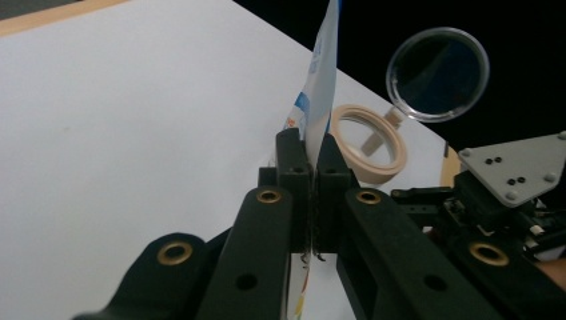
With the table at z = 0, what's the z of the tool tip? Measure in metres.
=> Around 0.167 meters
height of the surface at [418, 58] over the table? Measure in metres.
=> Around 0.146 meters
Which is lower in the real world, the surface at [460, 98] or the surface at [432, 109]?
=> The surface at [432, 109]
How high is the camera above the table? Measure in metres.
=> Around 0.248 meters
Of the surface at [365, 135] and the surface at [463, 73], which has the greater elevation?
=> The surface at [463, 73]
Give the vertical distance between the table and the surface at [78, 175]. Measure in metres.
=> Around 0.000 meters
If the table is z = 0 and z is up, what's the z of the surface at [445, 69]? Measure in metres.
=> Around 0.151 meters
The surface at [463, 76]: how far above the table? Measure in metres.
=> Around 0.157 meters
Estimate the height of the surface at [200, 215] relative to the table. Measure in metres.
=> Around 0.000 meters
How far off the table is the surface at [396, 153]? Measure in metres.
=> Around 0.091 meters
